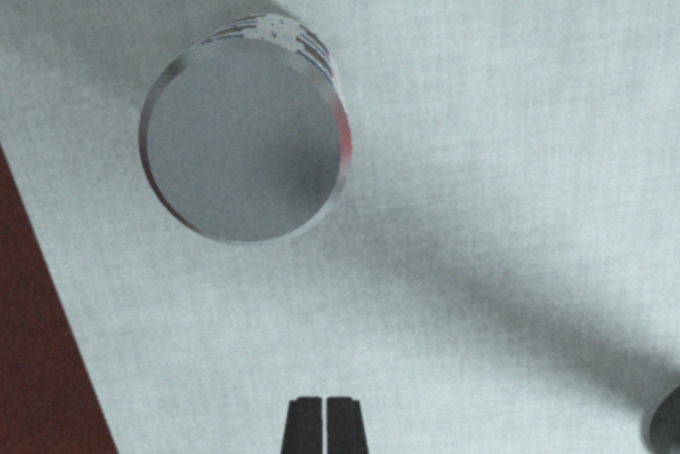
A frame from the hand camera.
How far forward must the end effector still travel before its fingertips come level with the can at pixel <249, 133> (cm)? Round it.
Roughly 8 centimeters.

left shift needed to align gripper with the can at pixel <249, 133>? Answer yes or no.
Yes.

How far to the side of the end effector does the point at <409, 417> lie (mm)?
59 millimeters to the right.

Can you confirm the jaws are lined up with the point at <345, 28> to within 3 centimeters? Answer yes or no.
No.

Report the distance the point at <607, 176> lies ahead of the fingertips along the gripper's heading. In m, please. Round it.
Roughly 0.19 meters.

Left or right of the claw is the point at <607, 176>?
Right.

